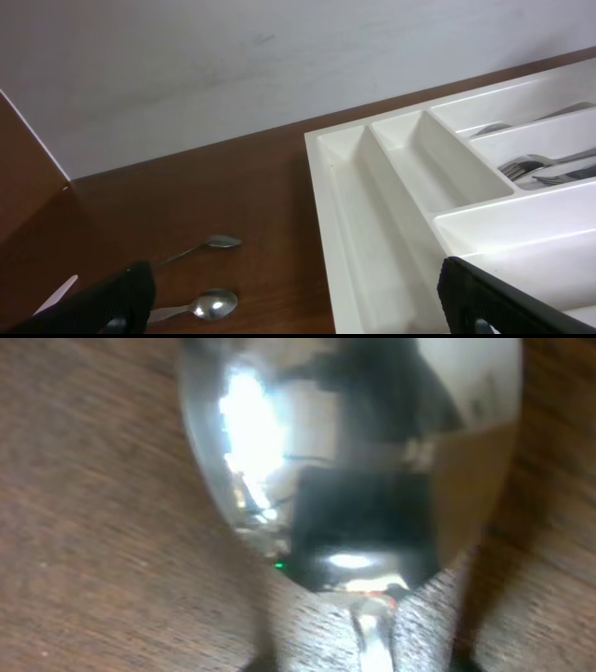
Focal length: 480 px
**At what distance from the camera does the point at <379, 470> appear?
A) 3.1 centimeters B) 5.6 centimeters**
B) 5.6 centimeters

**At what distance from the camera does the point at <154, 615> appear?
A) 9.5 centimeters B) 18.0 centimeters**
A) 9.5 centimeters

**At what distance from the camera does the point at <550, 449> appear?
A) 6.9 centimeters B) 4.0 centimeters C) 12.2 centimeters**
A) 6.9 centimeters

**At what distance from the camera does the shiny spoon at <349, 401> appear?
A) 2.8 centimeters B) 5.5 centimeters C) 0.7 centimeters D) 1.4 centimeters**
B) 5.5 centimeters

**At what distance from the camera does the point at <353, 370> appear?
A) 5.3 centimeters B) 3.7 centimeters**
A) 5.3 centimeters

